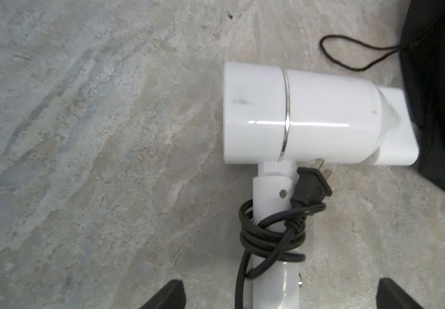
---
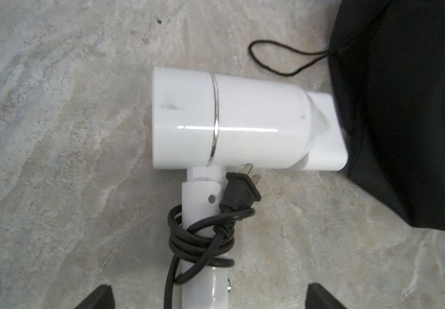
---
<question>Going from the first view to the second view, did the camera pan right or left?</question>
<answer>Right.</answer>
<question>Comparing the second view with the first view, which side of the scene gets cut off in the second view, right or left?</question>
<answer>Left.</answer>
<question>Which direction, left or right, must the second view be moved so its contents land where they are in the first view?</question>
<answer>Right.</answer>
